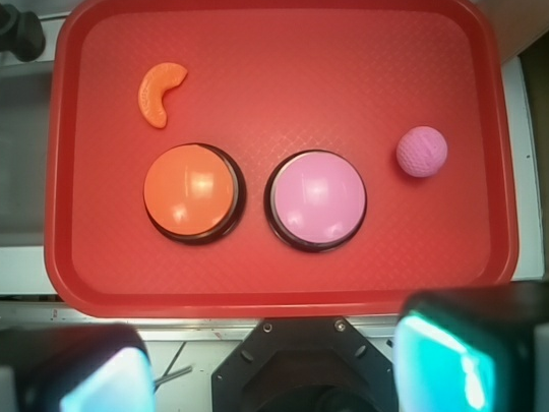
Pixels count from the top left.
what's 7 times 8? 56
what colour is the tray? The tray is red.
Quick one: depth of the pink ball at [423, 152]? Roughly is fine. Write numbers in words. Twenty-six centimetres
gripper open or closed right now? Open
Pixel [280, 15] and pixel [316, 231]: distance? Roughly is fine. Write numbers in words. Twenty-one centimetres
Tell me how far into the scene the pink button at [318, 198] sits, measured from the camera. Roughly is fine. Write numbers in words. Twenty-seven centimetres
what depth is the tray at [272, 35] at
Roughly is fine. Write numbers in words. Thirty-two centimetres
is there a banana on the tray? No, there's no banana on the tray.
